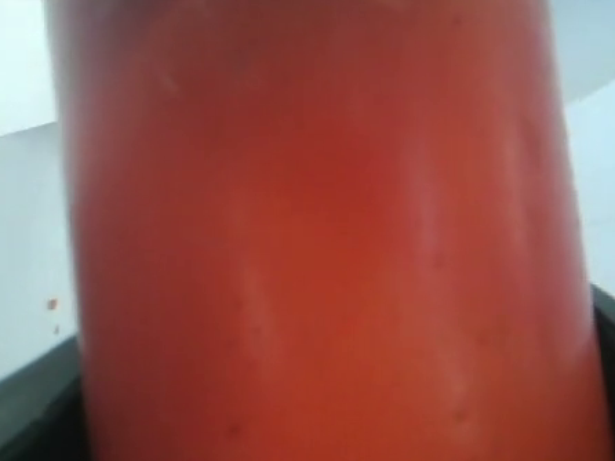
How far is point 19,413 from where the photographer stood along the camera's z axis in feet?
0.272

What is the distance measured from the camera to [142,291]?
76 mm

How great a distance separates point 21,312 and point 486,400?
547 mm

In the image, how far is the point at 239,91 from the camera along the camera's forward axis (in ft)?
0.232

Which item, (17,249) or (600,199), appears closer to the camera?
(600,199)

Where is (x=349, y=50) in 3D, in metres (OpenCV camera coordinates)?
(0.004, -0.019, 0.070)

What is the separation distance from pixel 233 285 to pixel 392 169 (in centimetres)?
2.0

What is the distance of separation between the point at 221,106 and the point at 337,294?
0.023 m

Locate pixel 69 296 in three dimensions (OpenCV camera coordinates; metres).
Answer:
(-0.187, 0.051, 0.563)

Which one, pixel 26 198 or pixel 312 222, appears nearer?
pixel 312 222

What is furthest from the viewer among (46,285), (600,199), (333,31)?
(46,285)

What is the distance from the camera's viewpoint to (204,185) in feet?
0.236

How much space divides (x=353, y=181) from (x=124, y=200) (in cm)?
2.6

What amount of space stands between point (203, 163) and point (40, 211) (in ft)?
1.753

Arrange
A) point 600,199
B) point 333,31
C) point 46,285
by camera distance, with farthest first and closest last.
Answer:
point 46,285
point 600,199
point 333,31

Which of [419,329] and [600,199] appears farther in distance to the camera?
[600,199]

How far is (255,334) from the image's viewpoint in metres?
0.072

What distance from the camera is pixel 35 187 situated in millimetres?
568

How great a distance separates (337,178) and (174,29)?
0.023 meters

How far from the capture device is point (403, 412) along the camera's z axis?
7.3cm

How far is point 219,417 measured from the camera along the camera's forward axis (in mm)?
73

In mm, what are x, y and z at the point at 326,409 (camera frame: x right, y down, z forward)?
(2, 18, 71)

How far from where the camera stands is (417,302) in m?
0.072
